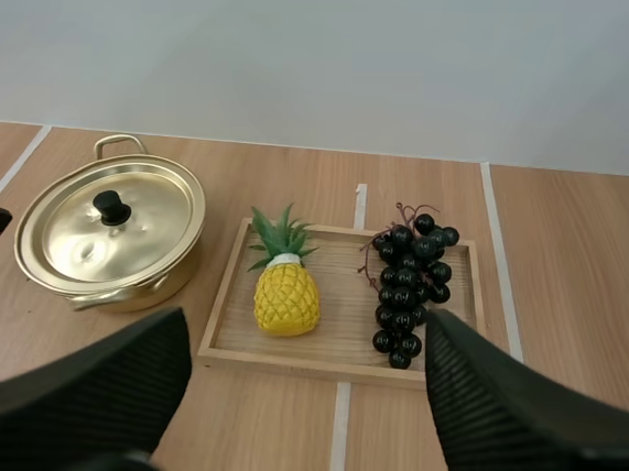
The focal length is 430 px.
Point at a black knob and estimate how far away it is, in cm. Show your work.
Position in the image: (116, 212)
Opposite edges: (97, 194), (123, 223)
Apparent size = sqrt((123 - 97)^2 + (223 - 194)^2) = 39 px
True size ≈ 3.4 cm
Distance = focal length * true size / apparent size = 430 * 3.4 / 39 = 37.5 cm
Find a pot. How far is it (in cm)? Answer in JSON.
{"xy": [106, 239], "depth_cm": 39.4}
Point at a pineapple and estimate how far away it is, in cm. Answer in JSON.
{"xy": [288, 310], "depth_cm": 37.1}
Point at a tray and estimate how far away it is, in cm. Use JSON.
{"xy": [336, 350], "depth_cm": 40.5}
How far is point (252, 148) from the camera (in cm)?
59.0
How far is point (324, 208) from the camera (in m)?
0.527
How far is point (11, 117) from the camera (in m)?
0.595
